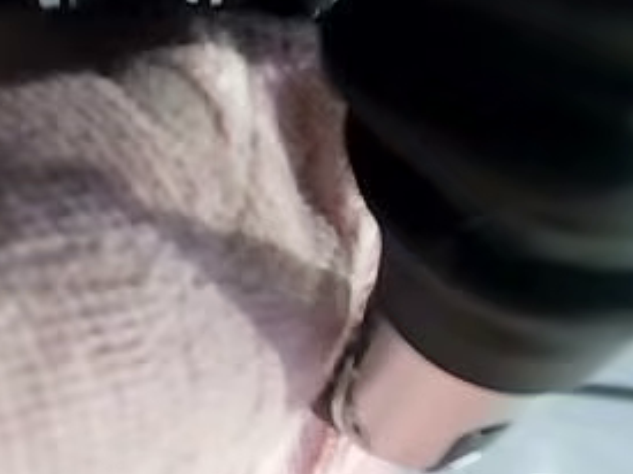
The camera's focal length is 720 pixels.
Is it more than 10cm from the camera to pixel [562, 256]?
Nope
Quick one: depth of pixel [631, 86] (centimeters)? Round it.
Roughly 6cm
How far into the scene is pixel [627, 164], counting from the camera (centimeters)? Round it.
Roughly 6cm
what is distance of pixel [516, 164] to the camera
(in centimeters) Round it.
Roughly 7cm
